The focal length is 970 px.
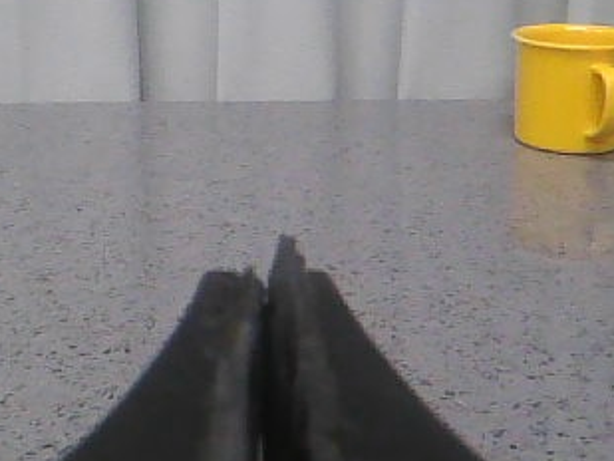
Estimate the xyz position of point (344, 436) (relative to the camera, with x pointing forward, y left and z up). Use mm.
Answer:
(78, -3, -16)

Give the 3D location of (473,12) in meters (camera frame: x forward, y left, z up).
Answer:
(0.701, -0.122, 0.158)

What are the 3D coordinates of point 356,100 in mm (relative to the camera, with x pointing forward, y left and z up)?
(729, -38, 98)

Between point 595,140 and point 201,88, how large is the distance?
0.29 m

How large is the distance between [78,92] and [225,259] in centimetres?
31.7

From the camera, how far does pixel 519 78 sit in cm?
60.9

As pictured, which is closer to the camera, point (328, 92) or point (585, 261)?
point (585, 261)

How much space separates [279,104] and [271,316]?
612mm

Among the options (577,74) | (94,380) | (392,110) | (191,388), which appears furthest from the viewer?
(392,110)

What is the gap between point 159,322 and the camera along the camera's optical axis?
1.260 ft

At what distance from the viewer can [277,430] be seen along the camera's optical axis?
0.09 metres

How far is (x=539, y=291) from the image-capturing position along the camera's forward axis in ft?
1.36

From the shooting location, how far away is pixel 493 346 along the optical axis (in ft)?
1.21

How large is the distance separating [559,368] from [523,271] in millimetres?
84

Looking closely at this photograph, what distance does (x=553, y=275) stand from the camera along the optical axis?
428mm

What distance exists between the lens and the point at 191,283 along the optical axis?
419mm

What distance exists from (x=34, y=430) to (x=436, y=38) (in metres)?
0.47

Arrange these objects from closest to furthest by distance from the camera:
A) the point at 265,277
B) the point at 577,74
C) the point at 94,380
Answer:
the point at 94,380, the point at 265,277, the point at 577,74

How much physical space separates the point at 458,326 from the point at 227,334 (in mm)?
293

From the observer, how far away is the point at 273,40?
2.303 ft

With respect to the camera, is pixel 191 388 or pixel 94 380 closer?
pixel 191 388

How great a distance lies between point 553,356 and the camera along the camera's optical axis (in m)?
0.36

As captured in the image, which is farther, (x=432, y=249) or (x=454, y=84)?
(x=454, y=84)
